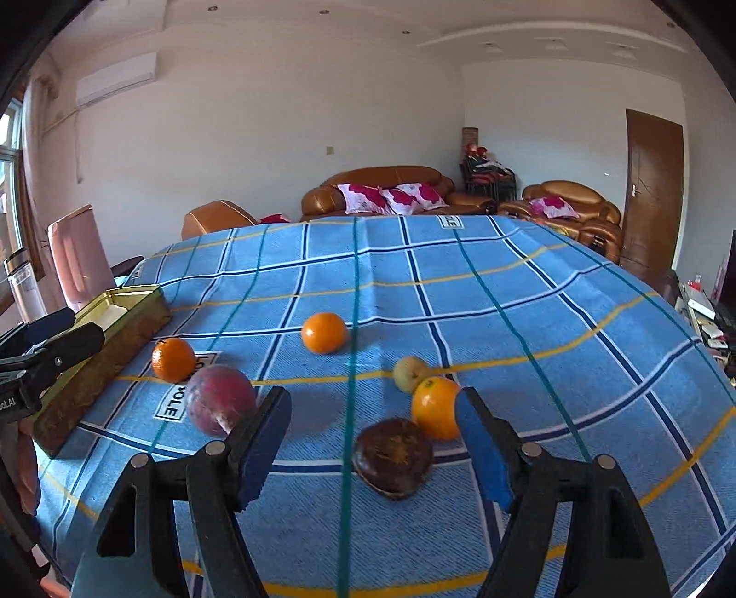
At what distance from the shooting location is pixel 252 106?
1.908 meters

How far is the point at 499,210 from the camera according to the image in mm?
2939

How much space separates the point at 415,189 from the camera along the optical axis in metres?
2.755

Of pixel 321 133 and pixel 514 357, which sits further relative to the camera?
pixel 321 133

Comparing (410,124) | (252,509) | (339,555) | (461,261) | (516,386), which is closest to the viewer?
(339,555)

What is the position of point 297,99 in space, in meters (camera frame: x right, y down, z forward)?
(-0.729, -2.161, 2.124)

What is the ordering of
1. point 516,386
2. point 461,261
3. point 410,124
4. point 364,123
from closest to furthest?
point 516,386, point 461,261, point 364,123, point 410,124

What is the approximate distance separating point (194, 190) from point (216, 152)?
394 millimetres

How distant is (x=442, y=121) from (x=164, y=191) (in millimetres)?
3622

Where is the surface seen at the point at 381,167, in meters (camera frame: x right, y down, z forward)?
(0.115, -1.664, 2.837)

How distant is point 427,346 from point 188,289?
385mm

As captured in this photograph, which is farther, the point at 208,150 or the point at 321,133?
the point at 321,133

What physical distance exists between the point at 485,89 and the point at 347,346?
186.82 inches

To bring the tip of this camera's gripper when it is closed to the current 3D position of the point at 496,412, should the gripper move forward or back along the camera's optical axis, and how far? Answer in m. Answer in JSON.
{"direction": "forward", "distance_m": 0.046}

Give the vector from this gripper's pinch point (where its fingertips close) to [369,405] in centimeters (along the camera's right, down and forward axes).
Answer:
(-0.3, 2.6, 6.4)

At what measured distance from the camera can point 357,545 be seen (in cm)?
10.7

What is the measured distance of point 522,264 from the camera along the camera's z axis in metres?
0.331

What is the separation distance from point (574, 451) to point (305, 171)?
2.970 metres

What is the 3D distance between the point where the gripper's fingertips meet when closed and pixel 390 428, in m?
0.027

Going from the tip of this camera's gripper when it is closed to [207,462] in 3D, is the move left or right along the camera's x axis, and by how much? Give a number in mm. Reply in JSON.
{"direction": "left", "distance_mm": 47}

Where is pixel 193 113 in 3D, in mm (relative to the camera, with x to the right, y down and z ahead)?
(-1541, -1763, 1607)

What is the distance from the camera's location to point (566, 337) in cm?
22.0

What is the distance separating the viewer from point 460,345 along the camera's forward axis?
0.796 feet

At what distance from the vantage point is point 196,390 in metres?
0.151

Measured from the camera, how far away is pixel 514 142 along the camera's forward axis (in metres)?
3.110

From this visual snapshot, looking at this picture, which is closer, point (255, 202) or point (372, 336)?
point (372, 336)

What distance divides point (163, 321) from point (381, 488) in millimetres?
360
